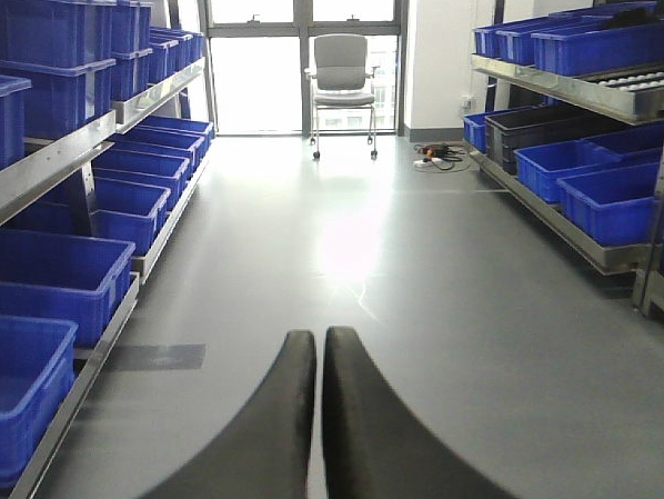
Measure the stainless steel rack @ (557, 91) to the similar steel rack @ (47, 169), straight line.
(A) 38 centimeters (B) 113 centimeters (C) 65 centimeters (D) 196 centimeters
(D)
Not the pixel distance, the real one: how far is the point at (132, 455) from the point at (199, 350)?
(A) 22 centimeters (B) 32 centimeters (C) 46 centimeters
(C)
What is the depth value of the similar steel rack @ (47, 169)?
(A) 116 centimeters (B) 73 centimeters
(A)
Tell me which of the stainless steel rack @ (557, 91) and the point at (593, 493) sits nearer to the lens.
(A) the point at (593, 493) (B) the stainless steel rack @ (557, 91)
(A)
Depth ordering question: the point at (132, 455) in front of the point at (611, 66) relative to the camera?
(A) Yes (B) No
(A)
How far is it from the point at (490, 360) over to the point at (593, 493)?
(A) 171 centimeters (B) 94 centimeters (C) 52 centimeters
(C)
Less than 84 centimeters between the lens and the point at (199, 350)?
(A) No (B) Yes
(A)
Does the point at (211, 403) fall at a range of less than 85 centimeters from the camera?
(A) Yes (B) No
(B)
